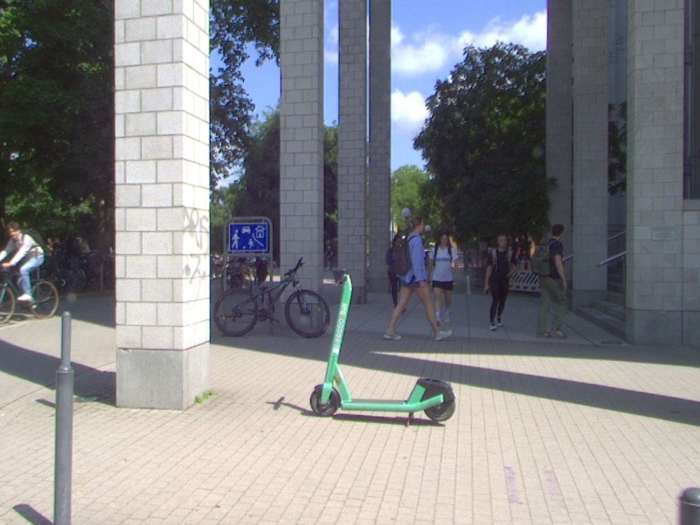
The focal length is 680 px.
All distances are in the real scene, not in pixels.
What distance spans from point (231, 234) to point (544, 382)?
540cm

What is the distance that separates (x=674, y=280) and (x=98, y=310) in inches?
420

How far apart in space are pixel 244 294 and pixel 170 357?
14801 millimetres

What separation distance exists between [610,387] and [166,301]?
14.2 ft

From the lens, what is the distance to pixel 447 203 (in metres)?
25.0

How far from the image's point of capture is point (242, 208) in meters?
54.6

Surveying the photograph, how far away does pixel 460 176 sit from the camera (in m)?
24.0

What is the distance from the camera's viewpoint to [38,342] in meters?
9.65

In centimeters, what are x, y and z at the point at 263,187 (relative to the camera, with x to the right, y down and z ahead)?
(-683, -564, 5247)

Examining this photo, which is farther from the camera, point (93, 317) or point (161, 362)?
point (93, 317)

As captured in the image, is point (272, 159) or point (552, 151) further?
point (272, 159)

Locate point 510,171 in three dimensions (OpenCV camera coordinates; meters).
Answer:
(5.09, -2.83, 22.57)

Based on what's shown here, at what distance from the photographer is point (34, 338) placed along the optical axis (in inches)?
390

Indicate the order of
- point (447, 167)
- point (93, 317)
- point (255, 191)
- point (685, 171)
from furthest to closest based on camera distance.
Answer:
1. point (255, 191)
2. point (447, 167)
3. point (93, 317)
4. point (685, 171)

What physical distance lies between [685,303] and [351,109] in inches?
347

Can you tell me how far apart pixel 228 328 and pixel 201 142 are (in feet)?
17.6

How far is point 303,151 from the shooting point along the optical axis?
11234 millimetres

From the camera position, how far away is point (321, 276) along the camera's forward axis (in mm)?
11416

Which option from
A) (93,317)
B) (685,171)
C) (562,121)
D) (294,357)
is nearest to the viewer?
(294,357)

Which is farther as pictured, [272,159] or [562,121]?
[272,159]

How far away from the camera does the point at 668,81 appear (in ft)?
34.0

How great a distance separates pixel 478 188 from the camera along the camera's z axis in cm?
2263

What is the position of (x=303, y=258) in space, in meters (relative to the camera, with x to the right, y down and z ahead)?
(-0.77, -0.06, 11.04)
